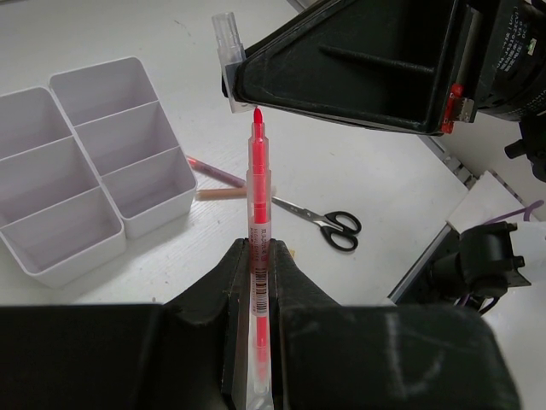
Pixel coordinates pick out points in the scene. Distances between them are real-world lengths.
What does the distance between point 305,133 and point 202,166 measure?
0.196 meters

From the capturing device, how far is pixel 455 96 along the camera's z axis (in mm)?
135

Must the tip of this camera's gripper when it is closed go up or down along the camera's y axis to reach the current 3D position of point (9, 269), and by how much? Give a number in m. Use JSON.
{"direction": "down", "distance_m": 0.049}

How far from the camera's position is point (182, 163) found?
0.400 metres

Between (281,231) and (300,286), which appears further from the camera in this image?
(281,231)

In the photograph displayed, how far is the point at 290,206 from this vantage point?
0.501 metres

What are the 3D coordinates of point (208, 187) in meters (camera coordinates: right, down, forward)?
(-0.095, -0.032, 0.474)

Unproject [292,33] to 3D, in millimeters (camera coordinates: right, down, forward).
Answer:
(6, -63, 119)

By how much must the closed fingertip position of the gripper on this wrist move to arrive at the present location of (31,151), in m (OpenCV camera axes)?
(-0.221, -0.070, 0.158)

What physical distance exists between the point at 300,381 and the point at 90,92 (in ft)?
1.355

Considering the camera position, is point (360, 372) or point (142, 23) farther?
point (142, 23)

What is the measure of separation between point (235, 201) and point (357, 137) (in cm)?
27.1

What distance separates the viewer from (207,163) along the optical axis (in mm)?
489

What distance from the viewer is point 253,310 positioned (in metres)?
0.139

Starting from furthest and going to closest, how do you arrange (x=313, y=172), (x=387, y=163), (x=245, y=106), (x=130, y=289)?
(x=387, y=163)
(x=313, y=172)
(x=130, y=289)
(x=245, y=106)

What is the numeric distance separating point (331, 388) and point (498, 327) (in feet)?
2.080

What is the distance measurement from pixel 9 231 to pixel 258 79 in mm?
307

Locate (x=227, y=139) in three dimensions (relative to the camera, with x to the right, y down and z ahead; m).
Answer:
(-0.075, -0.108, 0.517)

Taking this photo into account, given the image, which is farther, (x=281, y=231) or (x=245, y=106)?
(x=281, y=231)

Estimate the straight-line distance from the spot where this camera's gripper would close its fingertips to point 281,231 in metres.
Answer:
0.333

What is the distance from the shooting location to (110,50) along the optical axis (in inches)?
20.25

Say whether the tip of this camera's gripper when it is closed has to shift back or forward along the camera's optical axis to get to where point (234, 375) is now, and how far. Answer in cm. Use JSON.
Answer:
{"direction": "back", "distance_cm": 7.7}

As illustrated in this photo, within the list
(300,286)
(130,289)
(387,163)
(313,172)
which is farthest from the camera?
(387,163)

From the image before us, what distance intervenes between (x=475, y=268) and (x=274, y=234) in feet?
0.866

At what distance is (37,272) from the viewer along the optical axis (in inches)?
13.34

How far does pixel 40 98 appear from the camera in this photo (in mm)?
320

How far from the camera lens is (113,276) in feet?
1.276
